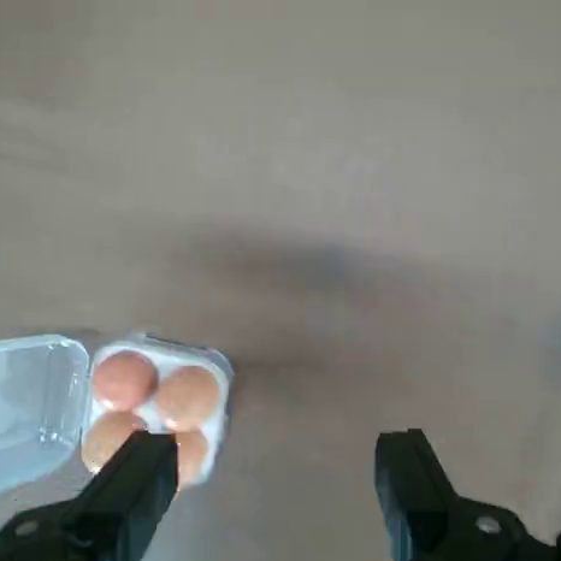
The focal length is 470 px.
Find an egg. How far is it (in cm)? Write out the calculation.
Pixel: (125, 378)
Edges: (101, 402), (146, 357)
Span in pixels = sqrt((146 - 101)^2 + (402 - 357)^2) = 64 px
Actual span: about 4.2 cm
Distance = focal length * actual span / span in pixels = 470 * 4.2 / 64 = 30.8 cm
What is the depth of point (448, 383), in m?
0.375
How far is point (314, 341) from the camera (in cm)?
37.0
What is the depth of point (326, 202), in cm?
35.1
